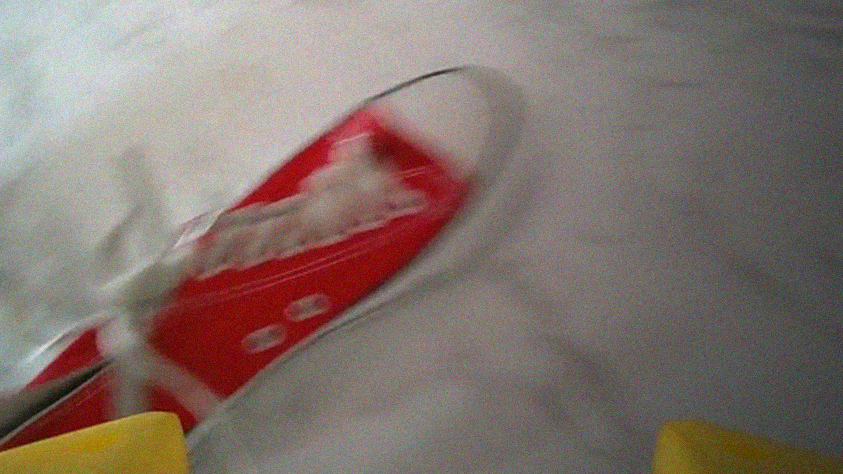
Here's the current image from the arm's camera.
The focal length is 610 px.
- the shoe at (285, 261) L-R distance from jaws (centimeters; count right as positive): -5.1
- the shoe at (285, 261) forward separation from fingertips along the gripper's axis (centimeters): 12.9
